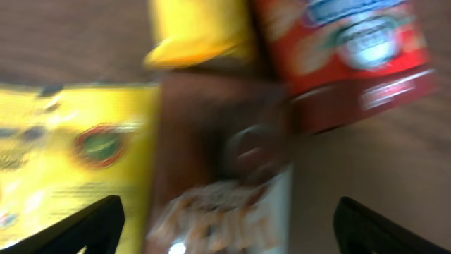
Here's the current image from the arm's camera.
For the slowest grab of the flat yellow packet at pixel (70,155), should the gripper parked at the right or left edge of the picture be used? right
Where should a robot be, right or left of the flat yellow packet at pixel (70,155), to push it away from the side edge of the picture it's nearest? left
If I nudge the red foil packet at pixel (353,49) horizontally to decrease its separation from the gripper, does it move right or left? left
